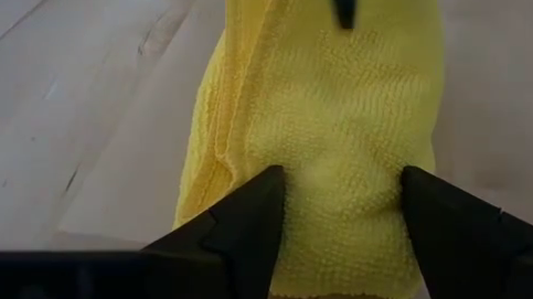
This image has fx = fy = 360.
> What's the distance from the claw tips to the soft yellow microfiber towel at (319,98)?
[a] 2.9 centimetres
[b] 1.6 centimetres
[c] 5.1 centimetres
a
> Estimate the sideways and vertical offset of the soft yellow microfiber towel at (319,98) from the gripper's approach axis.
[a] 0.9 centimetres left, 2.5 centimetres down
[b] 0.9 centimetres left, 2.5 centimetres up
b
